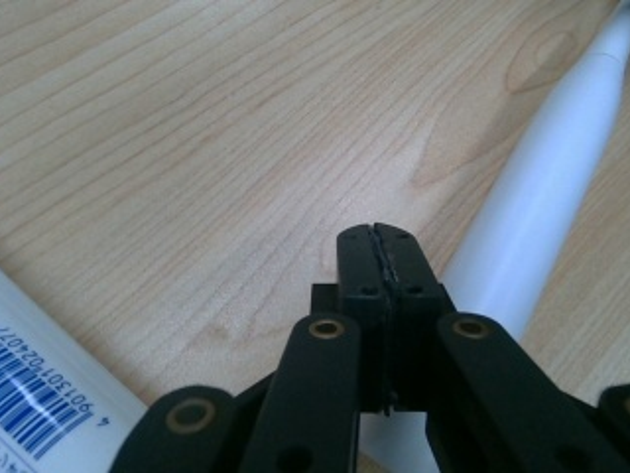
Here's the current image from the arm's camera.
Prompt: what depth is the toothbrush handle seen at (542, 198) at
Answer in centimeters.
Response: Its depth is about 10.1 centimeters.

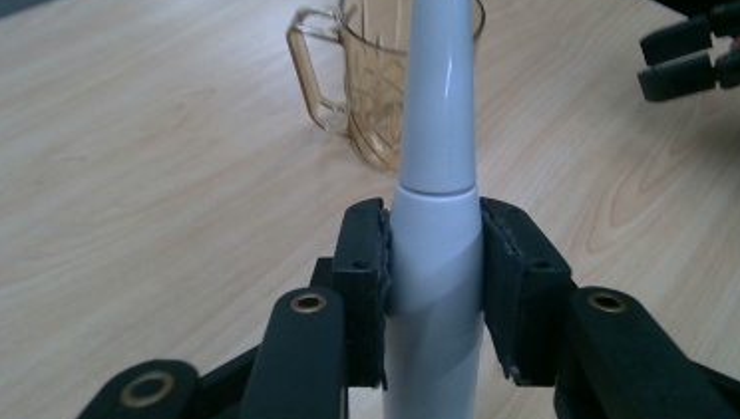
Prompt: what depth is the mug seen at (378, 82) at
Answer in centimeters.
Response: Its depth is about 23.1 centimeters.

